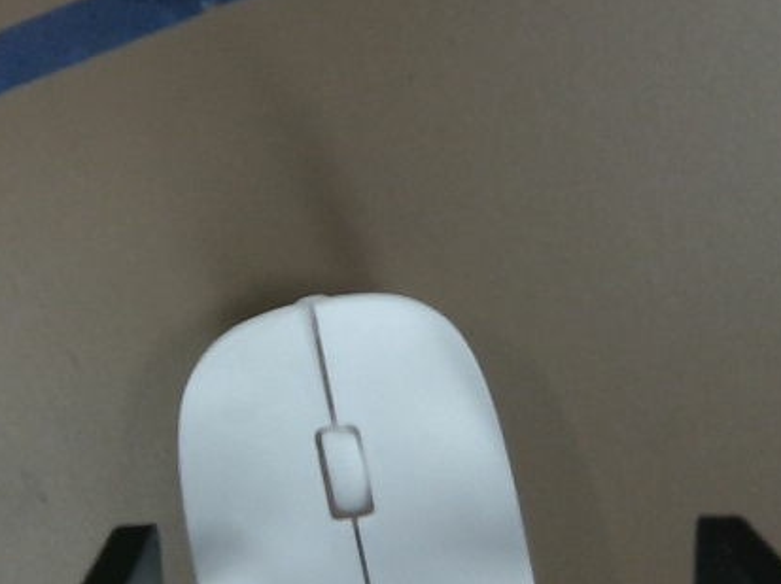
1. What is the Euclidean distance from the gripper fingertips to the mouse at (356, 533)? In centimeters, please.
~1.7 cm.
